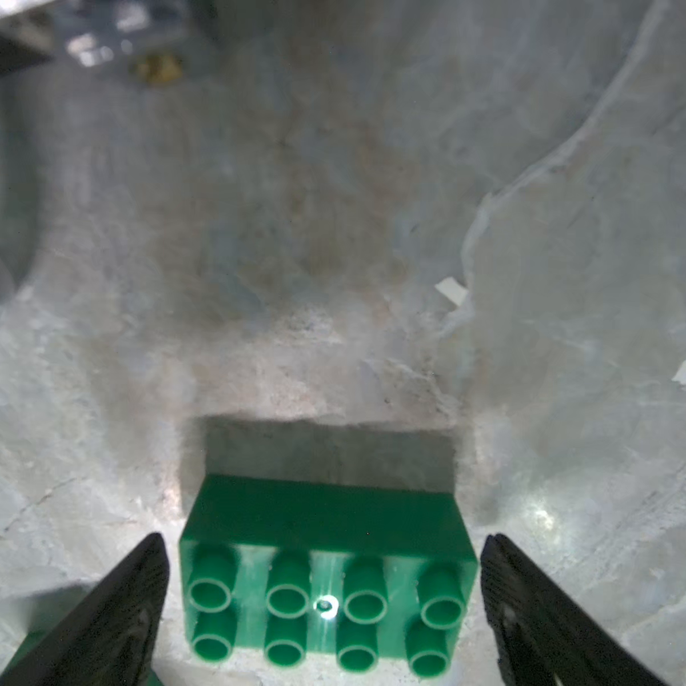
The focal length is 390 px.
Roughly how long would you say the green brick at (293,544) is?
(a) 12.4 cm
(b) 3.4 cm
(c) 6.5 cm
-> (c)
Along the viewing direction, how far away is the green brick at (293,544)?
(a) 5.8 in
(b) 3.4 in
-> (b)
